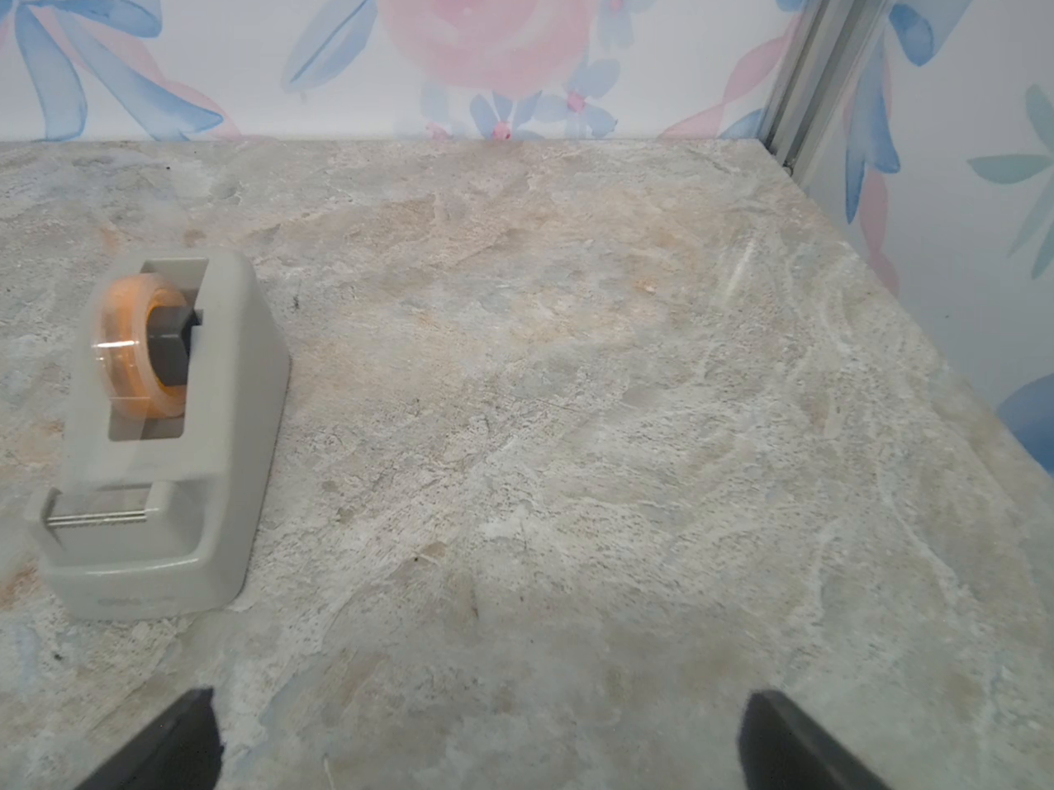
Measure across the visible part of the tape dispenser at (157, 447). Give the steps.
Physical size ~ 11.9 cm
Edge pixels: (118, 618), (202, 252)
Size in the image = sqrt((202 - 118)**2 + (618 - 252)**2) = 376 px
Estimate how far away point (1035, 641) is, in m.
0.182
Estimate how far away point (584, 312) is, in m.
0.276
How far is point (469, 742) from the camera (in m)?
0.157
